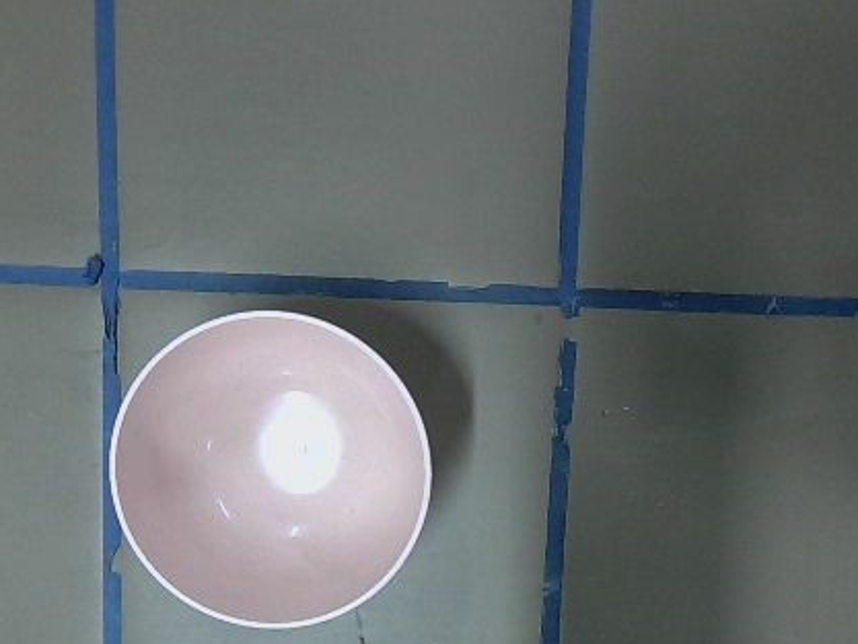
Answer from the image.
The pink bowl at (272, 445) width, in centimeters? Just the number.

15.1

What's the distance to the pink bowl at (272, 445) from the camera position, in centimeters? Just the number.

50.5

